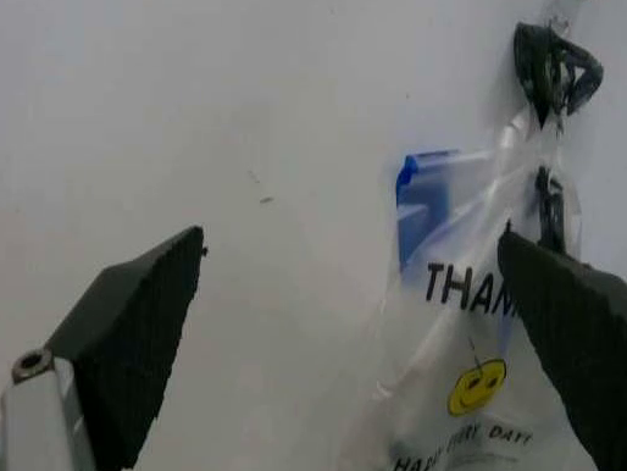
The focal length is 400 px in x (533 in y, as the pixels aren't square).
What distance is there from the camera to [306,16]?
1.129ft

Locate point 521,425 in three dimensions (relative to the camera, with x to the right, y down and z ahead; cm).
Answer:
(24.5, 16.8, 45.9)

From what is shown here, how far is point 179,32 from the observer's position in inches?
12.91

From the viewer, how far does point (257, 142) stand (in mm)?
358

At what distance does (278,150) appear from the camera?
14.30 inches

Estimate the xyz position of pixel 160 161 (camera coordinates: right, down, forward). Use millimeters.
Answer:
(-133, -48, 346)

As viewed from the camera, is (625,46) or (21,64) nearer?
(21,64)

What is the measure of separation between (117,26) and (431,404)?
373 millimetres

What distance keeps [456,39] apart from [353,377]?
275 mm

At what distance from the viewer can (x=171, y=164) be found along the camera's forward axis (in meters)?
0.348

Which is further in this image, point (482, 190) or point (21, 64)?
point (482, 190)

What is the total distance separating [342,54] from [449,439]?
0.306 meters

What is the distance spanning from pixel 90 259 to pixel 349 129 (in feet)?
0.818

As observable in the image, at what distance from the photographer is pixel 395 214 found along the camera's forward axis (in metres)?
0.398

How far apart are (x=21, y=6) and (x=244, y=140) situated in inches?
7.21

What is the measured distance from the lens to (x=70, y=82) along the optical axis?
0.320 metres

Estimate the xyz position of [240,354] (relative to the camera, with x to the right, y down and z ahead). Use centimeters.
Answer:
(-7.3, 9.0, 39.6)

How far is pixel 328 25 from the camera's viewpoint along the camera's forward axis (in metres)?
0.349

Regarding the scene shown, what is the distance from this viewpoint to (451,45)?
374 mm

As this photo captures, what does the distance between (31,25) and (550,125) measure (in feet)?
1.494
